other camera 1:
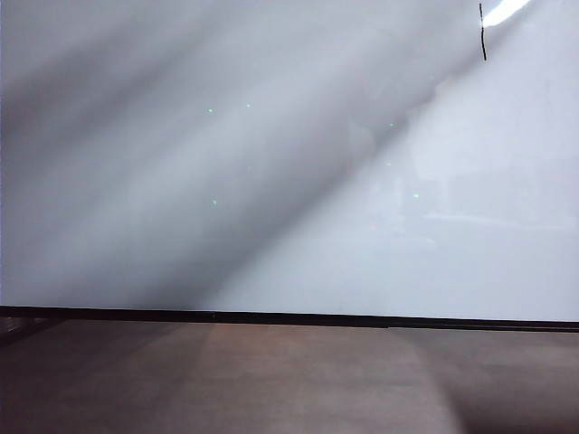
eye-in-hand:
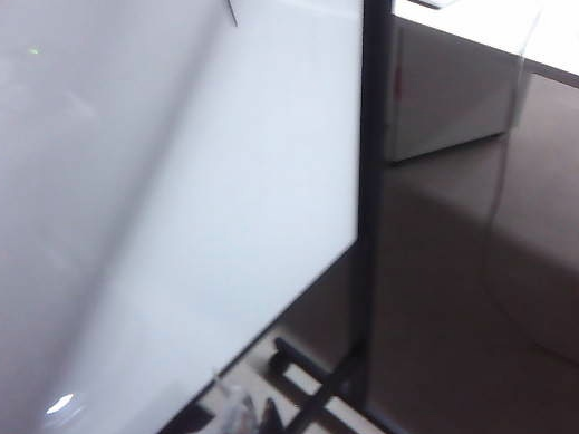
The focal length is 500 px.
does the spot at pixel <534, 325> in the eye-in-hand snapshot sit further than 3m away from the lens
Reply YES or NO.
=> NO.
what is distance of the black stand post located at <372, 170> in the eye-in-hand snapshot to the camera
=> 0.67m.
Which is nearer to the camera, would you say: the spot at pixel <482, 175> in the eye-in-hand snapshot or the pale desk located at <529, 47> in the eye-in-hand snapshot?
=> The pale desk located at <529, 47> in the eye-in-hand snapshot.
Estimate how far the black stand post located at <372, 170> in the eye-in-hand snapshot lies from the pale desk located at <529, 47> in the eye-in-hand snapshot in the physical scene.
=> 0.53m.
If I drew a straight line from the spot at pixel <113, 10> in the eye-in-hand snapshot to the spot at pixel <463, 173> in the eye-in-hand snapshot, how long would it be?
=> 1.74m.
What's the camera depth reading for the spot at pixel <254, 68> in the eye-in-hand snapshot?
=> 0.43m.
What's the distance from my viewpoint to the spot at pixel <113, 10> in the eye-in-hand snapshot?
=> 0.32m.
